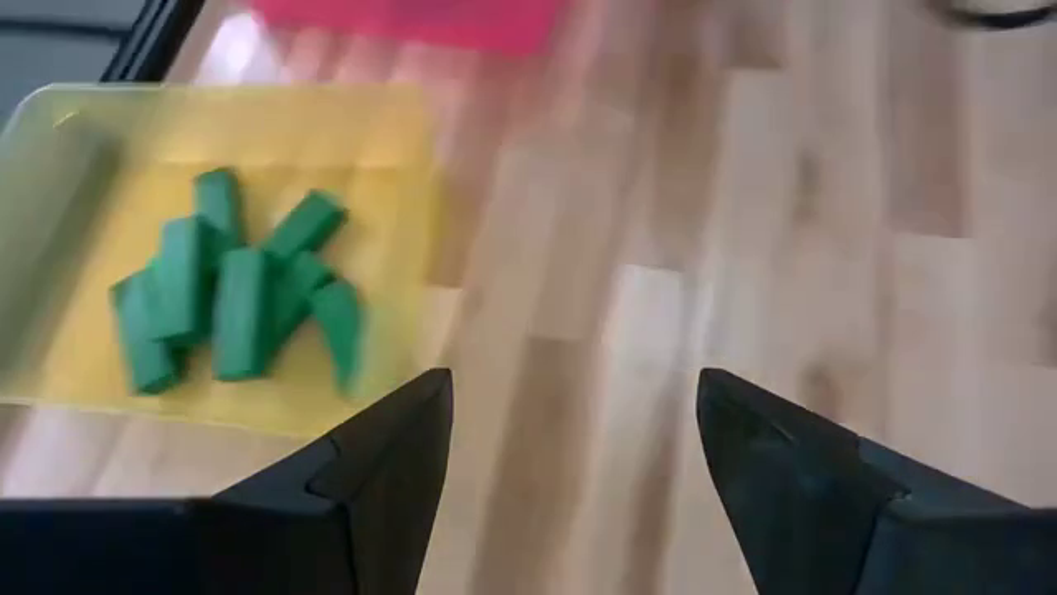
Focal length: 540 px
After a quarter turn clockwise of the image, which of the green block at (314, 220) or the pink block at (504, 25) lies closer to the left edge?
The green block
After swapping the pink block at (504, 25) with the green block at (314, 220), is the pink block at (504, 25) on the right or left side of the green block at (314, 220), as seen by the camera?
Left
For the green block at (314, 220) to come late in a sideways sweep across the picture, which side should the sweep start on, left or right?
Right
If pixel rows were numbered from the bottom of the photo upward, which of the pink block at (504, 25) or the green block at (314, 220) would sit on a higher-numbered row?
The pink block
